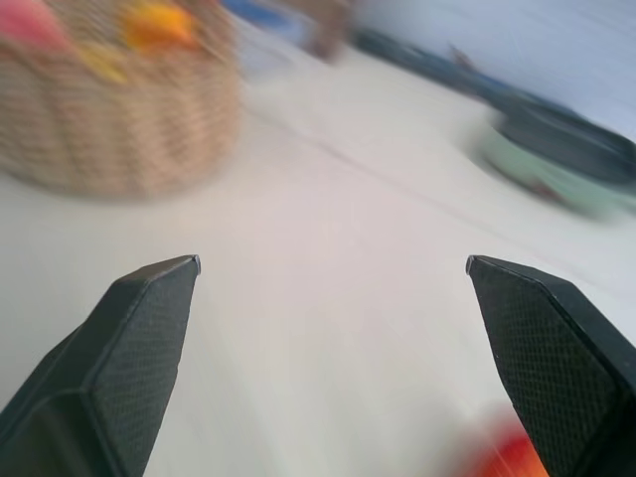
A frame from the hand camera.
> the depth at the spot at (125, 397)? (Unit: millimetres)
63 mm
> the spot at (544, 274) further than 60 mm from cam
yes
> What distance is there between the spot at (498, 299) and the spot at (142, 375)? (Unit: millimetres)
75 mm
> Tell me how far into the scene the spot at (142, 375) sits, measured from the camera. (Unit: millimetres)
69 mm
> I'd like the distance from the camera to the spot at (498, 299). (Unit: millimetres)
88 mm
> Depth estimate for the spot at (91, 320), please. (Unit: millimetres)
64 mm
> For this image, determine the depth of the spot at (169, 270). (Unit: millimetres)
82 mm
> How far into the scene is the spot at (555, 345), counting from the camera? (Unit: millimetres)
67 mm
